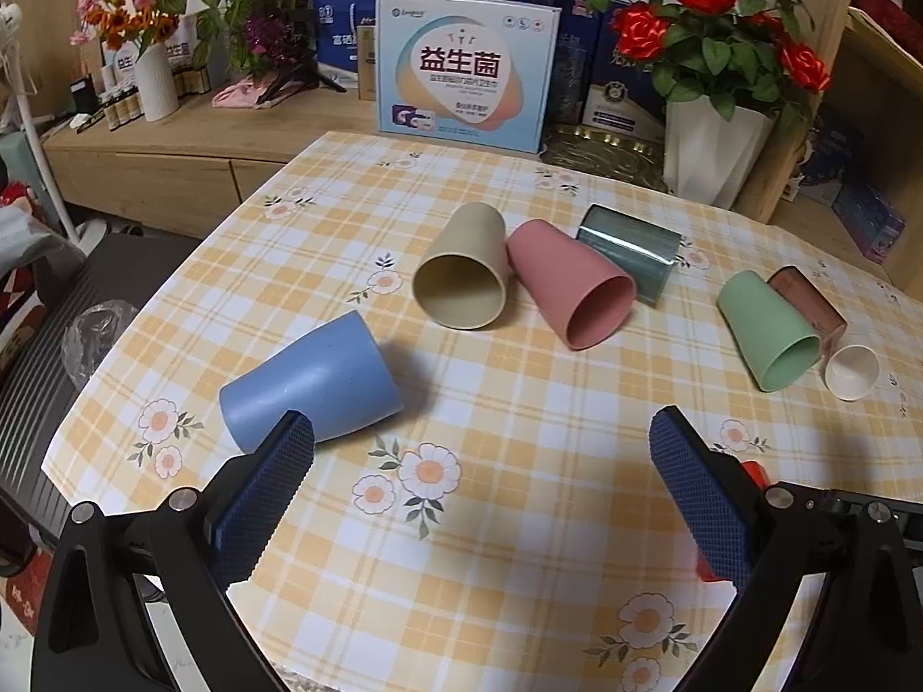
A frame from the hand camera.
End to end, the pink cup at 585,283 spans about 0.121 metres.
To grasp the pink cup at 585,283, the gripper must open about 0.063 metres.
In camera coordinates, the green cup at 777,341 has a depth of 0.281 metres.
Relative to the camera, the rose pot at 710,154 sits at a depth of 0.498 metres.
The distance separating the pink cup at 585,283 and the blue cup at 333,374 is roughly 0.181 metres.
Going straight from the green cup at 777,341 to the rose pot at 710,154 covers 0.328 metres.
